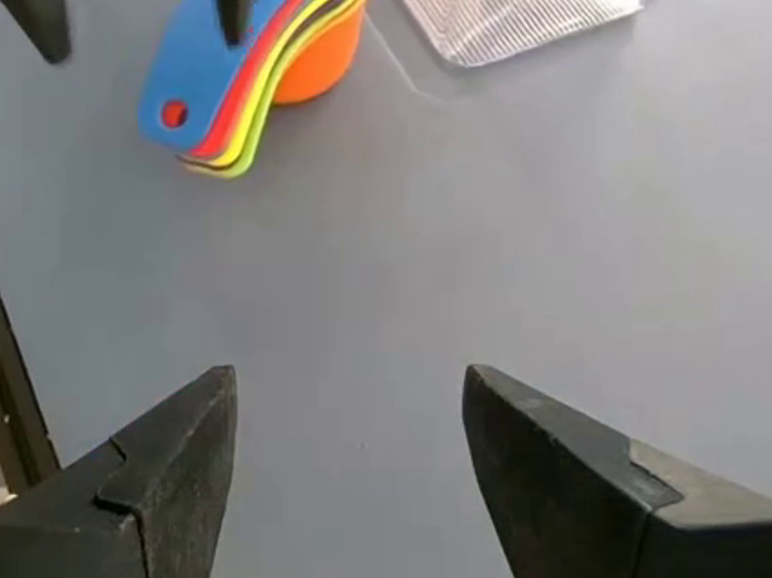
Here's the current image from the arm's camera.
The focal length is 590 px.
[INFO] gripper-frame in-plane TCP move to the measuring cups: 2.9cm to the left, 6.4cm up
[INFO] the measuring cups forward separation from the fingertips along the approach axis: 13.7cm
